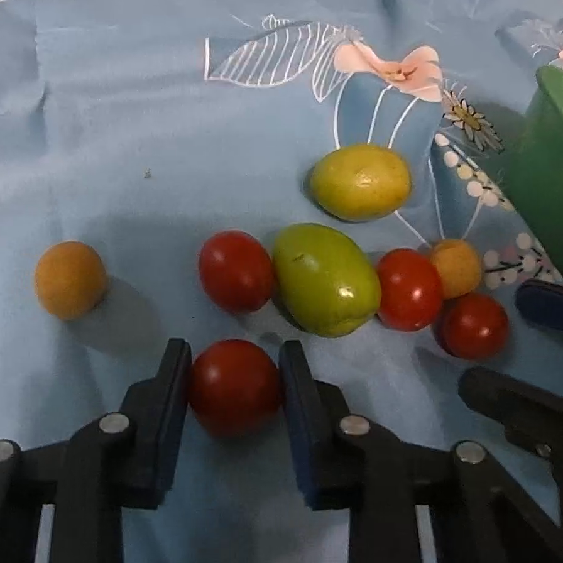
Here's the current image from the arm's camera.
If a strip of tape covers one side edge of the picture far enough to hide the red tomato at (235, 386) but not the yellow-green fruit at (359, 181), which edge is it on: left or right?
Answer:
left
If a divider is placed between the red tomato at (235, 386) and the yellow-green fruit at (359, 181), on which side of it in the image does the yellow-green fruit at (359, 181) end up, left or right?
Answer:
right
To centre the blue cloth at (49, 95) in a zoomed-in view, which direction should the view window pan, left or right?
Answer:
left
Suppose both were swapped for identical balls at the same spots. Which ball would appear tinier, the red tomato at (235, 386) or the yellow-green fruit at (359, 181)?
Answer:
the yellow-green fruit
